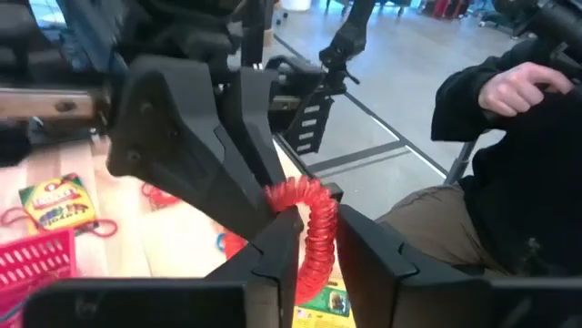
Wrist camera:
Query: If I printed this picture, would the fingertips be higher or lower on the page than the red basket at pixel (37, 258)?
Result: higher
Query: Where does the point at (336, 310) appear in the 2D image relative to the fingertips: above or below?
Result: below
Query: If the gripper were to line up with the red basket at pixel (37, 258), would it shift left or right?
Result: left
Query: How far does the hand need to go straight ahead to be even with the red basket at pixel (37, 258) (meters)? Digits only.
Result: 0.175
